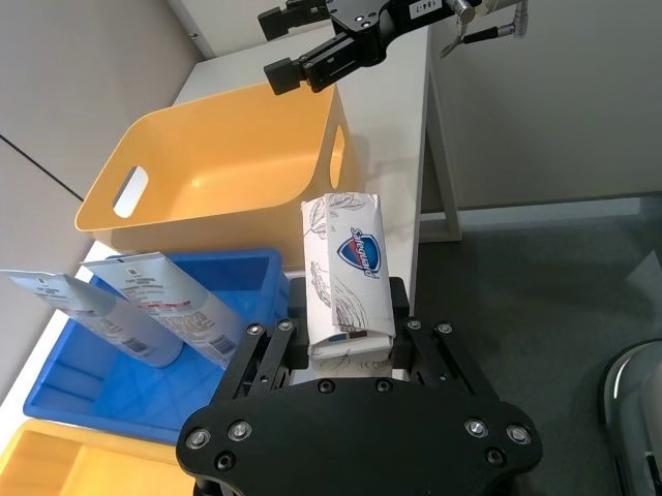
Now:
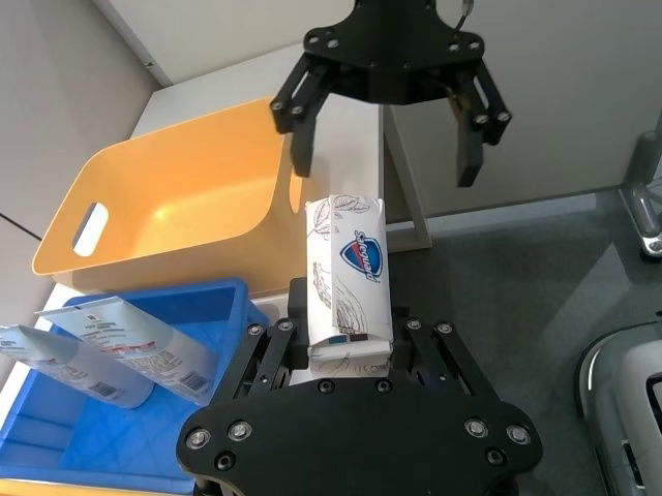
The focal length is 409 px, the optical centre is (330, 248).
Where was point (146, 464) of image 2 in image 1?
[170, 421]
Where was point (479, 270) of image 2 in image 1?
[508, 267]
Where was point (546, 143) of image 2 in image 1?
[593, 140]
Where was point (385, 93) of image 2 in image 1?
moved
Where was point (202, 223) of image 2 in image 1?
[237, 195]
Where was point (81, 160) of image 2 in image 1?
[124, 126]
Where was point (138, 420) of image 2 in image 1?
[165, 378]
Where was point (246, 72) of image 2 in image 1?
[290, 48]
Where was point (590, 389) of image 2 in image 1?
[615, 397]
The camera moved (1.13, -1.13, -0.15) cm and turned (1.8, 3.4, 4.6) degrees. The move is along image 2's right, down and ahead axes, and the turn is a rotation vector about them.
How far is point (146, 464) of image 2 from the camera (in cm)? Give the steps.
Match in image 1: (170, 421)
Lens distortion: small
Corrected for the turn = (170, 421) rotated by (-1.8, -3.4, -4.6) degrees = (154, 455)
Shift in y = 455 - 464 = -9 px, too small to triangulate
Depth ~ 43.2 cm
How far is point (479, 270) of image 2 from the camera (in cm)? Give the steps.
Match in image 1: (508, 267)
Lens distortion: small
Corrected for the turn = (508, 267) rotated by (-1.8, -3.4, -4.6) degrees = (481, 266)
Shift in y = 266 - 270 = -4 px, too small to triangulate
Depth ~ 136.0 cm
